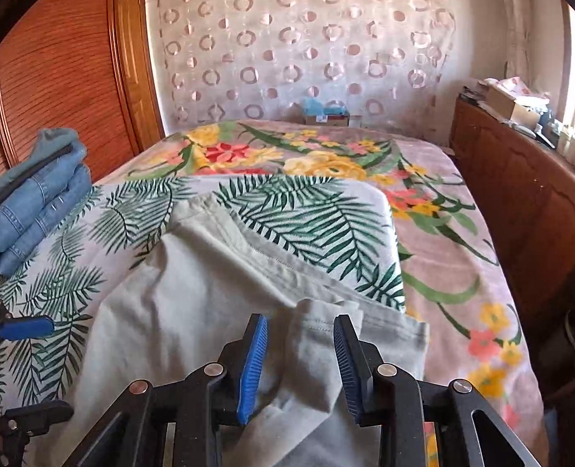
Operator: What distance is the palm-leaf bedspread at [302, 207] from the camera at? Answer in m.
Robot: 0.286 meters
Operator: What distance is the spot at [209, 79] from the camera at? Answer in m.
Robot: 1.698 meters
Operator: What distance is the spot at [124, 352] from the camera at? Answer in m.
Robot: 0.147 meters
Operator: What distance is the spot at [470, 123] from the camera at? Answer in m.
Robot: 1.265 meters
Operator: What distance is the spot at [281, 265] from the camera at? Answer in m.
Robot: 0.218 meters
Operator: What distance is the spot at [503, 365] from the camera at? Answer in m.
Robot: 0.329 meters
